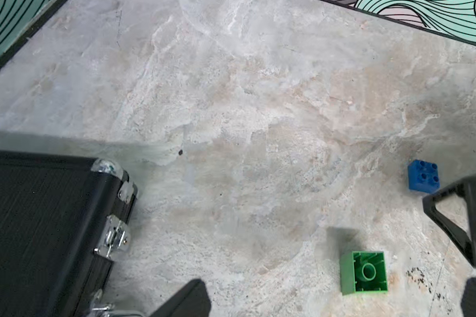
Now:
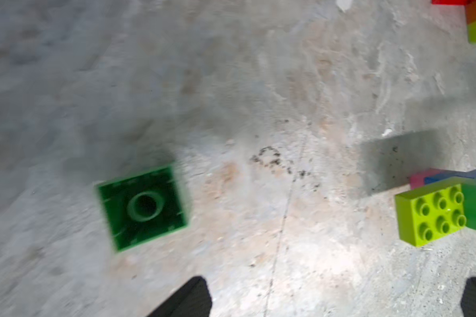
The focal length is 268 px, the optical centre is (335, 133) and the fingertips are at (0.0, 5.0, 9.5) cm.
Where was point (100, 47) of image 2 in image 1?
[342, 190]
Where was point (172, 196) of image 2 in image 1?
[381, 270]
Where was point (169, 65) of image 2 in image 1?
[369, 204]
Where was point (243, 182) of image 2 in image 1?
[400, 288]
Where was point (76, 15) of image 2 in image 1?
[336, 174]
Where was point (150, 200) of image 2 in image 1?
[371, 269]
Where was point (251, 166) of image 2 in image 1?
[406, 278]
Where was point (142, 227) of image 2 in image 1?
[364, 285]
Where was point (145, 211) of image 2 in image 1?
[367, 275]
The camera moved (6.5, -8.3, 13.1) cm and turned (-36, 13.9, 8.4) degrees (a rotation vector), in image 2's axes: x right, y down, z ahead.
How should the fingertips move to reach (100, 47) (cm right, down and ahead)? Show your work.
In image 1: (342, 190)
Lens distortion: small
With the camera's turn undone = (342, 190) rotated by (36, -13.9, -8.4) degrees = (268, 16)
Shift in x = 268 − 100 = 168 px
Pixels from centre = 268 − 335 = -67 px
Depth = (focal length × move right − pixels from centre × move ahead) ÷ shift = (268 × 6.5 − (-67) × 13.1) ÷ 168 = (1742 − (-877.7)) ÷ 168 = 2619.7 ÷ 168 = 15.6 cm
Right of the camera ≈ -13.7 cm
Down from the camera ≈ -4.7 cm
From the fingertips = (right, down, depth) − fingertips = (-13.7, -4.7, 15.6) − (0.0, 5.0, 9.5) = (-13.7, -9.7, 6.1) cm
If I closed now, would that point be between the fingertips? no
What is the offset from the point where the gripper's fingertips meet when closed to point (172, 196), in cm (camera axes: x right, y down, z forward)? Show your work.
In image 1: (381, 270)
Lens distortion: small
With the camera's turn undone = (381, 270) rotated by (36, -13.9, -8.4) degrees = (318, 88)
Shift in x = 318 − 172 = 146 px
Pixels from centre = 318 − 335 = -17 px
Depth = (focal length × move right − pixels from centre × move ahead) ÷ shift = (268 × 6.5 − (-17) × 13.1) ÷ 146 = (1742 − (-222.7)) ÷ 146 = 1964.7 ÷ 146 = 13.5 cm
Right of the camera ≈ -8.3 cm
Down from the camera ≈ 2.9 cm
From the fingertips = (right, down, depth) − fingertips = (-8.3, 2.9, 13.5) − (0.0, 5.0, 9.5) = (-8.3, -2.1, 4.0) cm
If I closed now, would that point be between the fingertips? no
